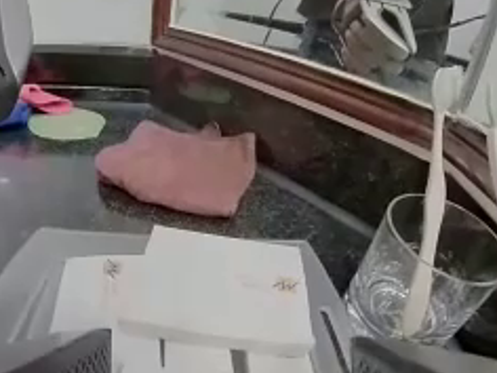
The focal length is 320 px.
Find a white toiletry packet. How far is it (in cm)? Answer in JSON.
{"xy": [199, 289], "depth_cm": 14.7}
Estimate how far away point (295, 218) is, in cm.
30.4
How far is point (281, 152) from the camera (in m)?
0.346
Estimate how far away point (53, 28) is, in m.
0.408
